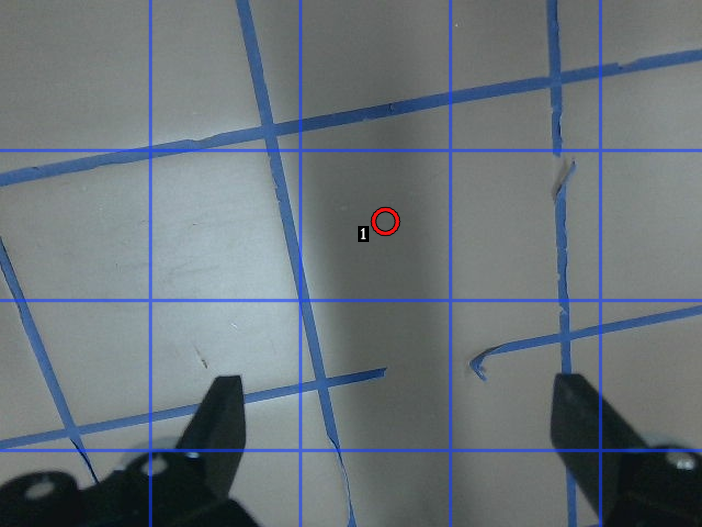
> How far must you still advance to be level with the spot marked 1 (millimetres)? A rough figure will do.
The forward offset of the spot marked 1 from the gripper's fingertips along the gripper's axis is 300 mm.
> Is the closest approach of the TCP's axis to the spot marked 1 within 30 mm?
yes
